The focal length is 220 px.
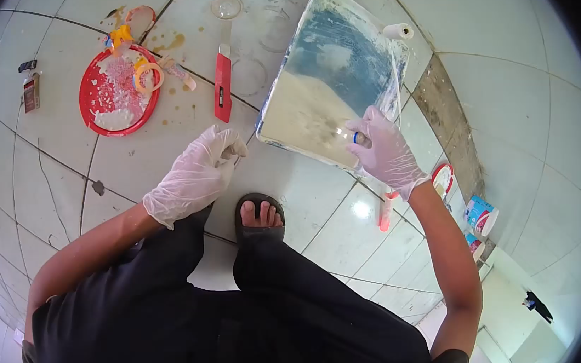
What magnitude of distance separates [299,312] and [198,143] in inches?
11.09

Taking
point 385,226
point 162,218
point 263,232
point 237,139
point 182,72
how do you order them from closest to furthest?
point 162,218, point 237,139, point 182,72, point 263,232, point 385,226

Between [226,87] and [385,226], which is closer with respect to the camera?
[226,87]

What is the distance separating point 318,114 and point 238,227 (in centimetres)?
30.3

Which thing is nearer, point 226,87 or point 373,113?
point 373,113

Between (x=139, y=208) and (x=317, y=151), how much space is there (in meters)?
0.35

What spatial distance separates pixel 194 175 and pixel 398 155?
0.27 meters

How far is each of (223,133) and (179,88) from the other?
185 millimetres

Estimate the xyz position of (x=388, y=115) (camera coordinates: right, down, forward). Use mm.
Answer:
(227, -153, 450)

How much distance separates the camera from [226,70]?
1.141 feet

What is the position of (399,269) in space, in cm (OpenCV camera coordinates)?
(54.1, 41.9, 90.4)

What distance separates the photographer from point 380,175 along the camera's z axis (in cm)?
31.4

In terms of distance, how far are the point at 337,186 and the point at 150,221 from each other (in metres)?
0.45

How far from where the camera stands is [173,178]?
22.6cm

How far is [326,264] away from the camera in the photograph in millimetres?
675

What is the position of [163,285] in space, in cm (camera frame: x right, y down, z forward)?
(-17.4, 14.2, 23.8)

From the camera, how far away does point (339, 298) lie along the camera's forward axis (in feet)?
0.95

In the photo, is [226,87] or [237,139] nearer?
[237,139]

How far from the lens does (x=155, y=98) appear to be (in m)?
0.32

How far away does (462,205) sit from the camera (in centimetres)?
90.7

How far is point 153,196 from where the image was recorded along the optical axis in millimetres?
212

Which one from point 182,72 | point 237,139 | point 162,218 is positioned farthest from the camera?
point 182,72

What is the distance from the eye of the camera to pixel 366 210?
2.078 feet
